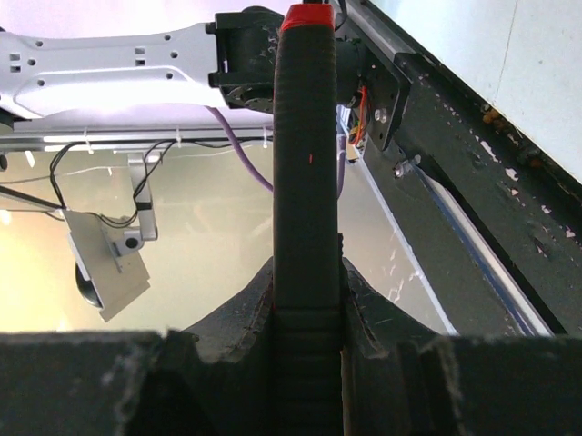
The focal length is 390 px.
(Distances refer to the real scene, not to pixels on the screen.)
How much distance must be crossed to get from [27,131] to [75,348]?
2.654 feet

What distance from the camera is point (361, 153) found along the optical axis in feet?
1.392

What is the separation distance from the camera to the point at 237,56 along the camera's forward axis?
34.7 centimetres

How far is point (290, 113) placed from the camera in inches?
4.18

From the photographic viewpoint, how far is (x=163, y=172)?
82.2cm

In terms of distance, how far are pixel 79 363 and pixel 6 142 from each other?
0.821 m

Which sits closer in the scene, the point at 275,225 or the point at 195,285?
the point at 275,225

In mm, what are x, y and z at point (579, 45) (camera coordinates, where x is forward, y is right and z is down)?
(172, 133, -80)

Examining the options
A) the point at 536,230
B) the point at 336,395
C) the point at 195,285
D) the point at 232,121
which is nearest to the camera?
the point at 336,395

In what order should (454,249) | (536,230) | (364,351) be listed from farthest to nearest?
1. (454,249)
2. (536,230)
3. (364,351)

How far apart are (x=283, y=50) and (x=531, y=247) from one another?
0.175 m

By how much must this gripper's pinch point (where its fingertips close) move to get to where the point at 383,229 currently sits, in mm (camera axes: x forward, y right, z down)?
(239, 86, -7)

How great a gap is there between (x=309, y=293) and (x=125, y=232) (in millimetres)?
814

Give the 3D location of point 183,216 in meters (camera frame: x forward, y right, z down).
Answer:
(0.924, -0.249, -0.003)

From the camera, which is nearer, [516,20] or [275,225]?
[275,225]

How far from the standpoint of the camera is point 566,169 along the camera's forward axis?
0.183 m

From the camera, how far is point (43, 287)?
1.071m

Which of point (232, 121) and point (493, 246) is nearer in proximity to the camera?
point (493, 246)

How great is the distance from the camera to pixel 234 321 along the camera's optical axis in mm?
88

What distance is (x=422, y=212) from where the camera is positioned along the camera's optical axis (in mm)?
307

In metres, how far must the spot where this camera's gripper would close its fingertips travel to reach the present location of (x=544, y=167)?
0.154

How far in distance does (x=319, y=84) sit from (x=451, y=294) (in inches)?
8.67

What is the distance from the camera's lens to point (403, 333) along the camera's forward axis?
0.078 meters

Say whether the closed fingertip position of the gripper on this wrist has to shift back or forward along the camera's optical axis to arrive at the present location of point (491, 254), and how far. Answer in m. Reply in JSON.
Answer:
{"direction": "forward", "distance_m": 0.086}

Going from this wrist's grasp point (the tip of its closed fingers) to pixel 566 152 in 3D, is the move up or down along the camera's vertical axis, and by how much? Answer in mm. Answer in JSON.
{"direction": "up", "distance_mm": 50}

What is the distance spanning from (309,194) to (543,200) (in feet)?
0.520

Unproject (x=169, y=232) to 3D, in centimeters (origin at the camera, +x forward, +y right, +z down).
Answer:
(94.6, -28.8, 3.3)
